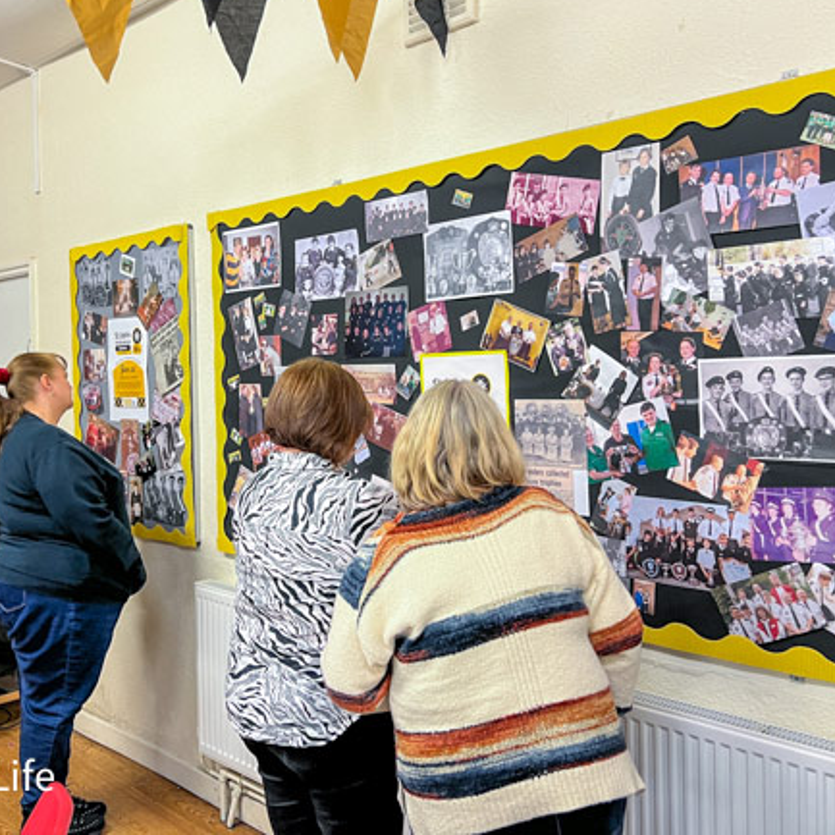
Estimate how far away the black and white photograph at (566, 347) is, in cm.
197.9
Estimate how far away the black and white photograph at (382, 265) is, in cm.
238.3
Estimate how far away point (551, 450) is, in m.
2.014
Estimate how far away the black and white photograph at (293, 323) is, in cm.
264.6
